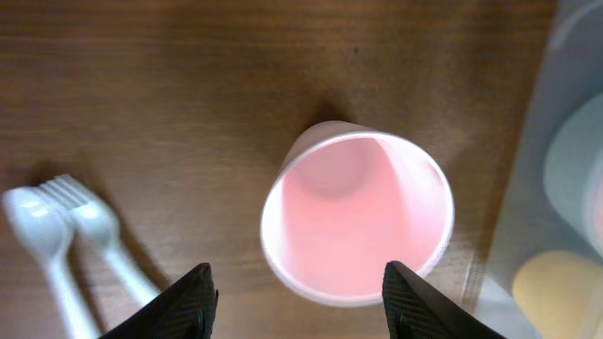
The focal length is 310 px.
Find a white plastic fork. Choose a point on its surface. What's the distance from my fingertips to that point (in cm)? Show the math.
Where the fingertips would meet: pixel (299, 278), depth ≈ 9.5 cm
White plastic fork: pixel (95, 219), depth ≈ 20.7 cm
Forward = object depth − fingertip depth = 20.7 − 9.5 = 11.2 cm
Right of the fingertips ≈ -14.0 cm
Down from the fingertips ≈ 0.0 cm
Distance = √(forward² + right² + down²) = √(11.2² + (-14.0)² + 0.0²) = 17.9 cm
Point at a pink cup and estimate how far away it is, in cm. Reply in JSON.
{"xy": [369, 187], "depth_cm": 19.3}
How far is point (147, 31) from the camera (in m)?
0.177
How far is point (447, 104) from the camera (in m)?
0.194
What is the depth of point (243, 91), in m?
0.189
